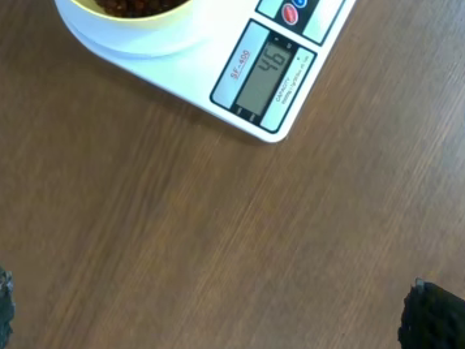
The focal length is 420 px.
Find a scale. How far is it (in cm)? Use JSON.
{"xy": [235, 59], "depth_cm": 30.6}
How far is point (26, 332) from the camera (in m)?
0.32
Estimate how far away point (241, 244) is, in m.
0.32
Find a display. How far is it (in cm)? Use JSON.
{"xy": [270, 67], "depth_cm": 30.7}
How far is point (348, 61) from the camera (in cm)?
32.2
